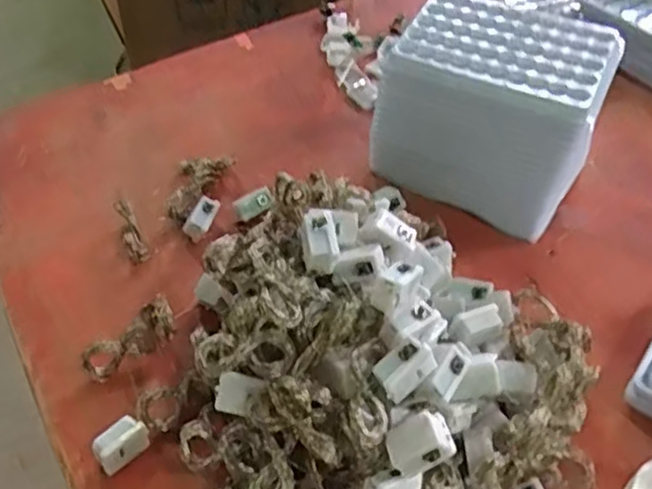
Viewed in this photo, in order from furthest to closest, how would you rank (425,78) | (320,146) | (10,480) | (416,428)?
1. (10,480)
2. (320,146)
3. (425,78)
4. (416,428)

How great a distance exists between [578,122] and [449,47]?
9.2 cm

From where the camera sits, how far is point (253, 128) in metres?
0.542

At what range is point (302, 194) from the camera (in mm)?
372

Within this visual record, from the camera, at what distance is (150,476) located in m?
0.347

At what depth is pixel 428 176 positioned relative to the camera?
471mm

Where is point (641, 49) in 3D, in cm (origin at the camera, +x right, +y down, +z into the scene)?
(24.8, -15.4, 55.1)

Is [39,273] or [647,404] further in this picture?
[39,273]

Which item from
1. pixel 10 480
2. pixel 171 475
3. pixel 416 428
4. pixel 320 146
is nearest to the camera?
pixel 416 428

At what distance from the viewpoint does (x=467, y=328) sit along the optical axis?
36.8 cm

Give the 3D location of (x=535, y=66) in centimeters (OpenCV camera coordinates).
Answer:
(12.5, -10.7, 41.6)

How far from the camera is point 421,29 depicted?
444 millimetres

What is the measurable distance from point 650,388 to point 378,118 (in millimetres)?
231

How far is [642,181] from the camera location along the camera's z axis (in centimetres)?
49.8

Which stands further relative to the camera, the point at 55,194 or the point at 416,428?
the point at 55,194

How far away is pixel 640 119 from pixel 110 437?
451mm

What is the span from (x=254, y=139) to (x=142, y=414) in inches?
9.92

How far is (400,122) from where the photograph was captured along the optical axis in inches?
17.90

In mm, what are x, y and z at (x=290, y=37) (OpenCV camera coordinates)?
(-32, -184, 607)

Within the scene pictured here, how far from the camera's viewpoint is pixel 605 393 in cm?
39.0

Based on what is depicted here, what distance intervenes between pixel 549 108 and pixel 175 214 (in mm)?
242

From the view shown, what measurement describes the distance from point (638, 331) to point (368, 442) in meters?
0.207

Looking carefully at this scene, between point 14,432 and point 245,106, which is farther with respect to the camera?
point 14,432
